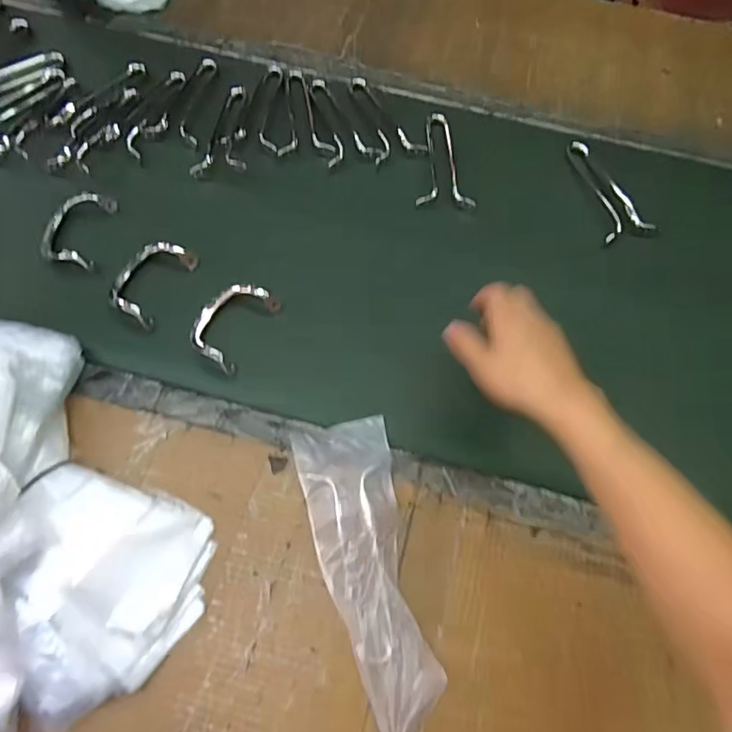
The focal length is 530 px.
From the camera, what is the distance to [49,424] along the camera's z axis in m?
0.481

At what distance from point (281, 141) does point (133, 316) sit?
0.290 m

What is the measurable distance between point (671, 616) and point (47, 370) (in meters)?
0.532

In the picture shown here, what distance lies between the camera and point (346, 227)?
2.275 ft

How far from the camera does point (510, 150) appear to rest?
696 millimetres

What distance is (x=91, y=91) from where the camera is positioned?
0.696 m

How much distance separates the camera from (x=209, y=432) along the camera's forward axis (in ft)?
1.703

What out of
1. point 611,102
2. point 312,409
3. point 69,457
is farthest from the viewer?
point 611,102

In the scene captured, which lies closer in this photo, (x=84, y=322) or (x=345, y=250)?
(x=84, y=322)

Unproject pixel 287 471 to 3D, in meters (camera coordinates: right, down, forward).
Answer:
(-0.074, 0.099, 0.506)

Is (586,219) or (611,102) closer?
(586,219)

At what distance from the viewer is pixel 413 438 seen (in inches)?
28.06

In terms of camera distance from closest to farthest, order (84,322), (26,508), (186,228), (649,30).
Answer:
(26,508), (84,322), (186,228), (649,30)

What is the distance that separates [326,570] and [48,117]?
65.1cm

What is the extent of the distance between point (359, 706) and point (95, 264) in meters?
0.507

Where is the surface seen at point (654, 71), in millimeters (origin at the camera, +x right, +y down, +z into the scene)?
(433, -443, 790)

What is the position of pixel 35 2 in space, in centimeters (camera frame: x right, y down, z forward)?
(-48.1, -52.8, 75.3)

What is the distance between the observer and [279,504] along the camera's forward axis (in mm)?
495

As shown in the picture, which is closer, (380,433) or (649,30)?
(380,433)

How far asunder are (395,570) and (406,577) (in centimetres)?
1.2

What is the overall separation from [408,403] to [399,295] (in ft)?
0.484

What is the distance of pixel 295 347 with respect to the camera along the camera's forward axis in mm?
684

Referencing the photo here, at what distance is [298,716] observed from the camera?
428 mm
